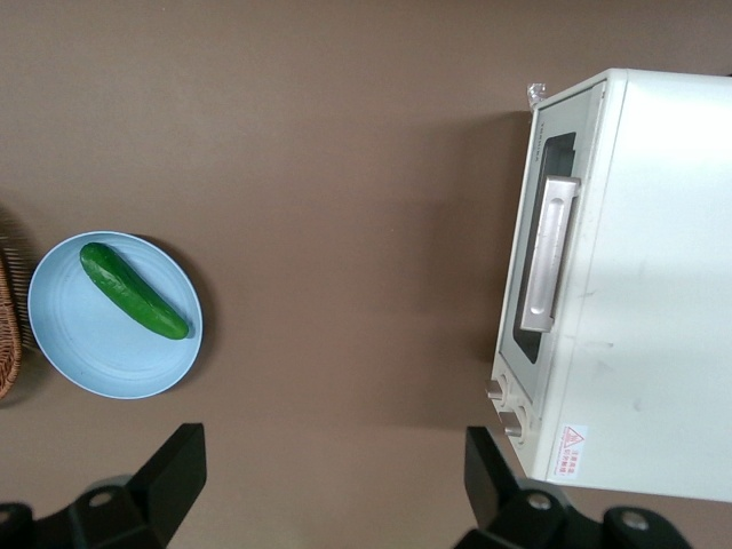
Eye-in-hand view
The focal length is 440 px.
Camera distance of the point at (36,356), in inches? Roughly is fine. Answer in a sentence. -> The distance between the lens and the point at (36,356) is 24 inches.
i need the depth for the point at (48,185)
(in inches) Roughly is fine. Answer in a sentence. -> The camera is separated from the point at (48,185) by 22 inches.
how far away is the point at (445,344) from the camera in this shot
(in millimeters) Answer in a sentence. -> Seen from the camera, the point at (445,344) lies at a depth of 594 millimeters.
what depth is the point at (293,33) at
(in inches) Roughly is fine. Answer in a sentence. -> The range from the camera to the point at (293,33) is 20 inches.
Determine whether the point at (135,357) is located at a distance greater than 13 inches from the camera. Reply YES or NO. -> YES.
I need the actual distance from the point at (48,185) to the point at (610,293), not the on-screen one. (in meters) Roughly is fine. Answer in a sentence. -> The distance separating the point at (48,185) and the point at (610,293) is roughly 0.65 meters.
